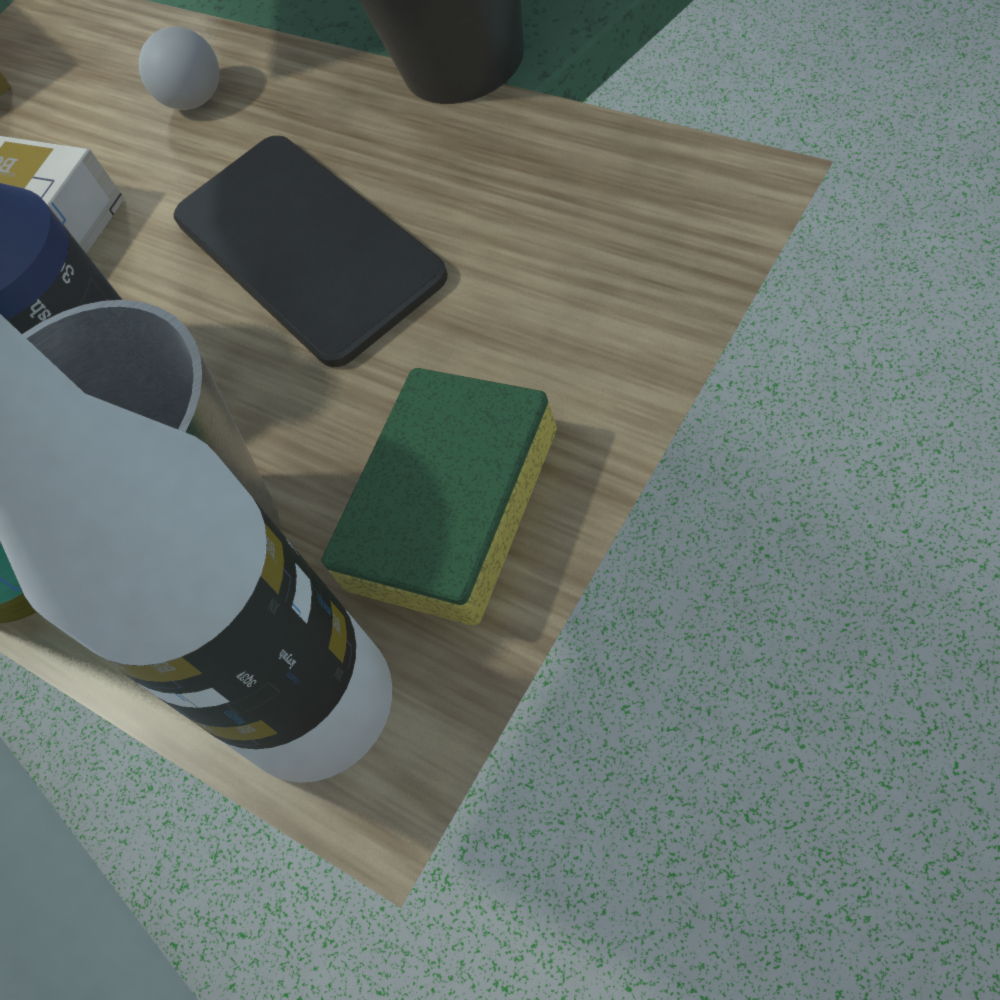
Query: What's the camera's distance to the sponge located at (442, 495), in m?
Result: 0.402 meters.
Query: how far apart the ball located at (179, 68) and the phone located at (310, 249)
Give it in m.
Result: 0.139 meters.
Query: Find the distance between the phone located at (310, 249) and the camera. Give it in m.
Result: 0.506 meters.
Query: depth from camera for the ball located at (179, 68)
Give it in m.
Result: 0.557 meters.
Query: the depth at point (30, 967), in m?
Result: 0.884 meters.
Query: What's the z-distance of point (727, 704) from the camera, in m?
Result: 1.181 meters.
